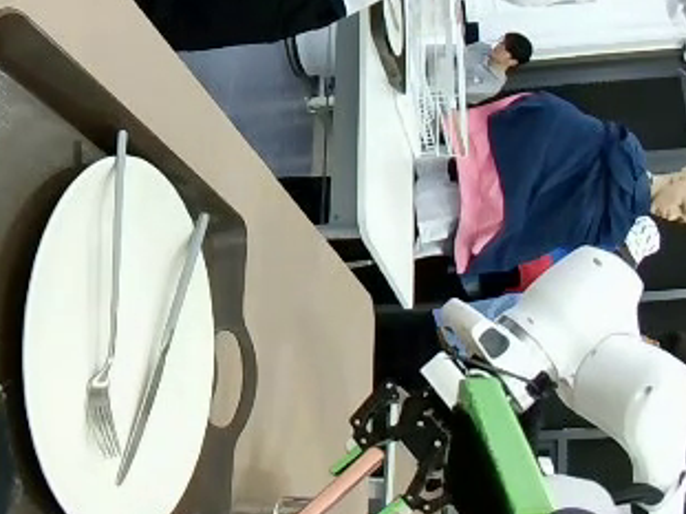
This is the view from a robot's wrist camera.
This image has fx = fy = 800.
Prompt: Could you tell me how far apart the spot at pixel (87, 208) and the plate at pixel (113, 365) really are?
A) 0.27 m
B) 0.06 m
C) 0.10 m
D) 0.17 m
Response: C)

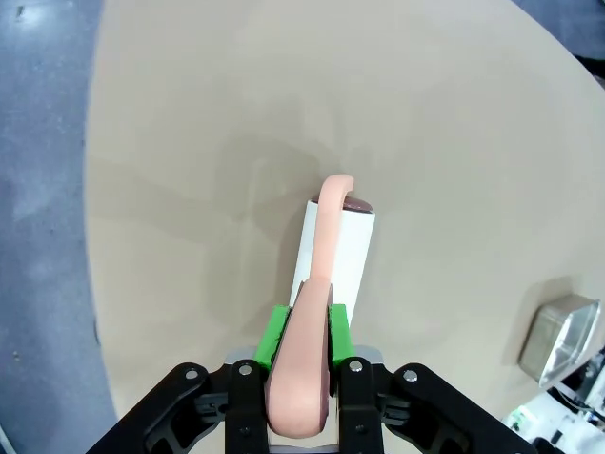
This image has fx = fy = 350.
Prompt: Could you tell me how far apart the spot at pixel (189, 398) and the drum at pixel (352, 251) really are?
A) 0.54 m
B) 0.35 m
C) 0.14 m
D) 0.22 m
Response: C)

